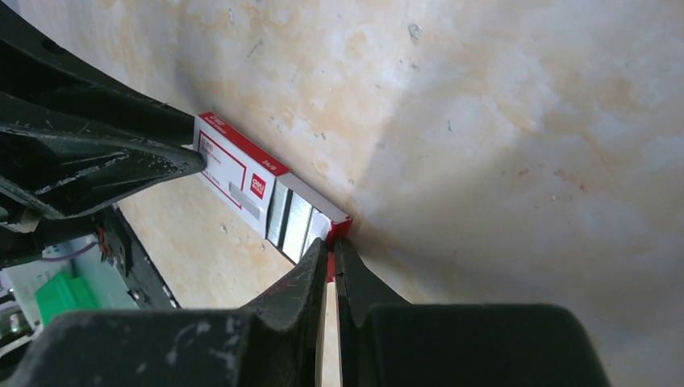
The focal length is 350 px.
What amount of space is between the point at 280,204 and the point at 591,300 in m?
0.120

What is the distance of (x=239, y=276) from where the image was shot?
0.235m

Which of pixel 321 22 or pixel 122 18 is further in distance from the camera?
pixel 122 18

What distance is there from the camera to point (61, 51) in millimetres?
171

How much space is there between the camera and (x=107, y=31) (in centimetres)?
27.8

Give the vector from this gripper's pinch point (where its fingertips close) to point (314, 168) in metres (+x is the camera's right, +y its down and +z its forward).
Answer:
(-0.008, -0.032, 0.005)

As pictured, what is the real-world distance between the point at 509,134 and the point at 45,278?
3.131 feet

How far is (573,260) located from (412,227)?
50 millimetres

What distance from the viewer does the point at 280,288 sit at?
0.089m

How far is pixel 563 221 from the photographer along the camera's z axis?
92mm

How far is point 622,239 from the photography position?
0.277 ft

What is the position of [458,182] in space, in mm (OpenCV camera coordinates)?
(36, -4, 109)

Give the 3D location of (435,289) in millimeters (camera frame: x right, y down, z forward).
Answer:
(34, 34, 127)

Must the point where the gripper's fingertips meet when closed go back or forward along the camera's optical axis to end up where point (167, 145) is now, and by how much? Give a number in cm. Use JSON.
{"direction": "forward", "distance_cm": 2.8}

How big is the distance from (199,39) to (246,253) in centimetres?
12.7

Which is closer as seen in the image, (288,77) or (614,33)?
(614,33)

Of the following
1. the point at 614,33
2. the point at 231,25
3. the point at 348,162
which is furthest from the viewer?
the point at 231,25

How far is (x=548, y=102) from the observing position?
0.087 metres

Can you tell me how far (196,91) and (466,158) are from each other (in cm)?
16.8

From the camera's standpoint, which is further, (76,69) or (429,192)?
(76,69)

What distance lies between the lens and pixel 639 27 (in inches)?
2.85

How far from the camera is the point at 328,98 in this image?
0.449ft

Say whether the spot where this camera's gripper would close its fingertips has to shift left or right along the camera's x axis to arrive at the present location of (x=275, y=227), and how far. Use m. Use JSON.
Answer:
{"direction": "left", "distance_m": 0.028}

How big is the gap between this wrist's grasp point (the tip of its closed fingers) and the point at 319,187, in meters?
0.026

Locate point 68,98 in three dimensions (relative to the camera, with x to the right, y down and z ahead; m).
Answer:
(-0.140, -0.049, 0.175)

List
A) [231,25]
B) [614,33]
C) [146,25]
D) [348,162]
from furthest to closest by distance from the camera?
[146,25] → [231,25] → [348,162] → [614,33]

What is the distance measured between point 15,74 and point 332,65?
156mm
